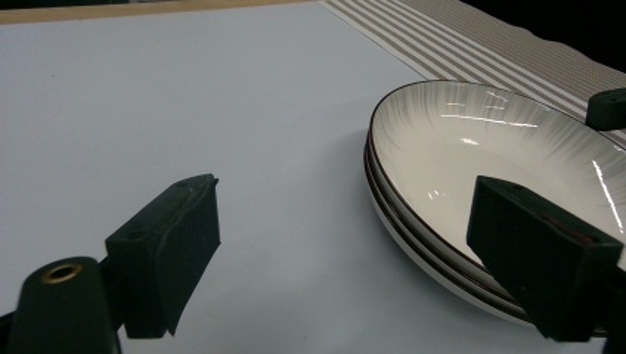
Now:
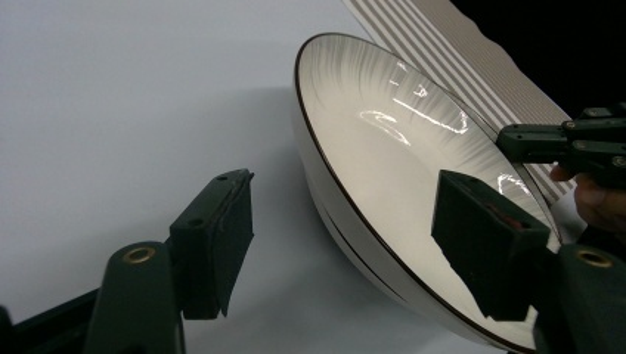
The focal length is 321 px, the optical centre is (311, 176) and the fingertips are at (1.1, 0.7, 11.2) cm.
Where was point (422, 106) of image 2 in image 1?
[494, 114]
